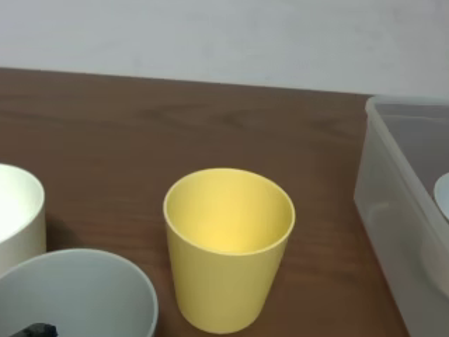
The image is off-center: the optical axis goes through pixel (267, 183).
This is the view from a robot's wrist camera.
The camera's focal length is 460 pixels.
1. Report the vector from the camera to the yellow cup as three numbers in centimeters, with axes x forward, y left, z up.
(30.2, 2.6, -1.8)
